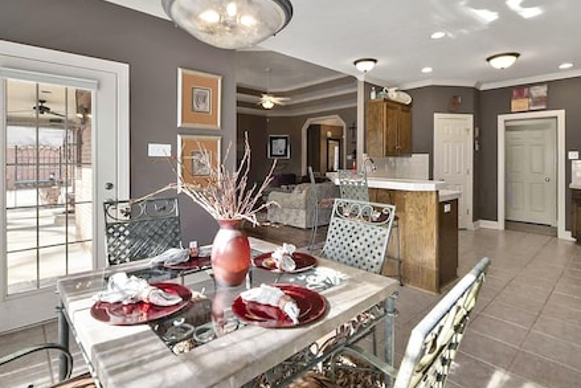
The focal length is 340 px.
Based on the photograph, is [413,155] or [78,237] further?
[413,155]

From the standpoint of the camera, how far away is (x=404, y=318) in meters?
2.70

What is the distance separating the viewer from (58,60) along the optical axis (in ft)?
8.44

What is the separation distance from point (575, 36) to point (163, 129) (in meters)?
4.59

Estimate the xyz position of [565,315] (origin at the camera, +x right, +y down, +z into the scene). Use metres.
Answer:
(2.21, 0.97, 2.71)

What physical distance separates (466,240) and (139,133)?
4886 mm

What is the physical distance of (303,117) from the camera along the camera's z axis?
9525 mm

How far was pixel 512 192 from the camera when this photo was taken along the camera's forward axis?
681 cm

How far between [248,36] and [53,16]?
6.48 ft

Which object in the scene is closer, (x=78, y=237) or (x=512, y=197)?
(x=78, y=237)

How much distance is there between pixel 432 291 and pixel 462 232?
10.3 ft

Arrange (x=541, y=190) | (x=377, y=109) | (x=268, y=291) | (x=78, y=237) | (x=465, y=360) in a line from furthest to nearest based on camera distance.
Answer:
(x=541, y=190), (x=377, y=109), (x=78, y=237), (x=465, y=360), (x=268, y=291)

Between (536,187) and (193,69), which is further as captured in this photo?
(536,187)

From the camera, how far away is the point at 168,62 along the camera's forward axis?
3166 mm

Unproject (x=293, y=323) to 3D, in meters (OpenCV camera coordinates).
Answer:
(0.01, 0.39, 1.04)

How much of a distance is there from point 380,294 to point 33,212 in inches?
102

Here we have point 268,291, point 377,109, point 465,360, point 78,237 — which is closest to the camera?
point 268,291

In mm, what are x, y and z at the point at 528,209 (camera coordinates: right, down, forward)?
(4679, 307, 6608)

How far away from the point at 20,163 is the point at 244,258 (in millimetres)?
2152

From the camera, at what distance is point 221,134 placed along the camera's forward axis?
140 inches

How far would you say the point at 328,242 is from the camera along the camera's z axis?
6.68ft

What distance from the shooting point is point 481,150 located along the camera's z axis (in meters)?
6.25

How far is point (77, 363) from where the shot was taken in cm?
213
